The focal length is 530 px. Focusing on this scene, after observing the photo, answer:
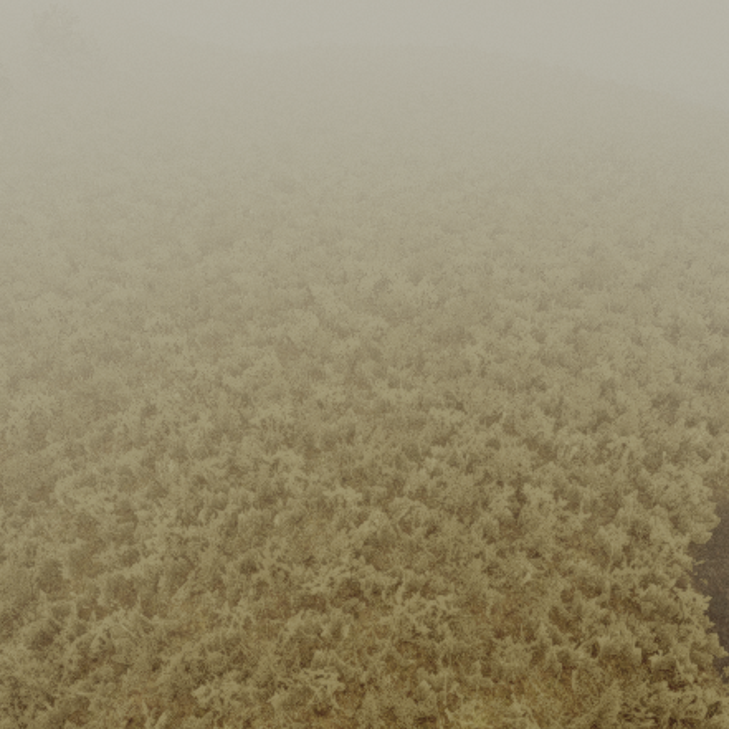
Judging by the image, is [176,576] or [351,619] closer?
[351,619]

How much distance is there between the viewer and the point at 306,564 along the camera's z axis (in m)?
7.13

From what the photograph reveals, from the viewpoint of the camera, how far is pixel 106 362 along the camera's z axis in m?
9.77

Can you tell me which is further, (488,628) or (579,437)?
(579,437)

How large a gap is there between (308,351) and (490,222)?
693 cm

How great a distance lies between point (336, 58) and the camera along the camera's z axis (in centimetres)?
3096

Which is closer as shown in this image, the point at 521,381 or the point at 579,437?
the point at 579,437

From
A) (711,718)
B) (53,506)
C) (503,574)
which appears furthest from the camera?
(53,506)

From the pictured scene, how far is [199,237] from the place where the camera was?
12837 millimetres

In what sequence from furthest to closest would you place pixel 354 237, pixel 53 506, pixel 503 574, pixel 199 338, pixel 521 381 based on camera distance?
1. pixel 354 237
2. pixel 199 338
3. pixel 521 381
4. pixel 53 506
5. pixel 503 574

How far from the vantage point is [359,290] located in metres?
11.3

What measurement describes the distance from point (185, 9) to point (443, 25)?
27.1 metres

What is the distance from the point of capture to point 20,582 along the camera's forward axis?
6.79m

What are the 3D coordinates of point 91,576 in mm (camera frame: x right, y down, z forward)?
(-3309, 2557, 7136)

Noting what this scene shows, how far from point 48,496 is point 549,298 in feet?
31.5

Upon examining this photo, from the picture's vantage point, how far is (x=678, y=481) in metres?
7.44

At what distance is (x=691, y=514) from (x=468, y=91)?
893 inches

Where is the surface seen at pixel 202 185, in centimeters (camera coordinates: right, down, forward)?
(-470, -530, 1565)

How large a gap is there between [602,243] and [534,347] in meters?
5.44

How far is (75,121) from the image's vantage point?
20.5 m

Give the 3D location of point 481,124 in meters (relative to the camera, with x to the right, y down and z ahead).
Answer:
(4.93, -10.06, 20.95)
